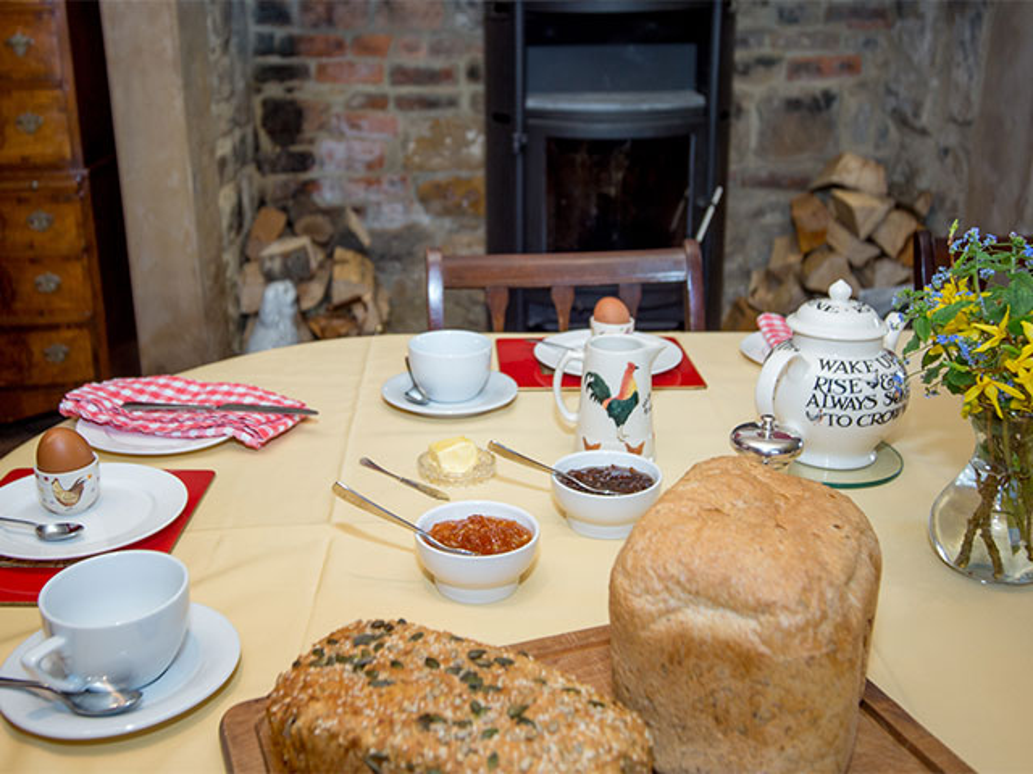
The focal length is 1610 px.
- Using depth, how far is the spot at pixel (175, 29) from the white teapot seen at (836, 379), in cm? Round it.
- 160 centimeters.
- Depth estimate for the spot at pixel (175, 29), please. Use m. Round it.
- 2.73 meters.
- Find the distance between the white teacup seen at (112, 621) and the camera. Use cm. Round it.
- 127 centimeters.
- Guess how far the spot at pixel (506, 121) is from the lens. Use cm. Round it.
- 294 centimeters.
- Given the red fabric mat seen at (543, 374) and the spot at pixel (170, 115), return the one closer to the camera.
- The red fabric mat seen at (543, 374).
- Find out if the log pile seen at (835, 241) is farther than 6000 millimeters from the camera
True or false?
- False.
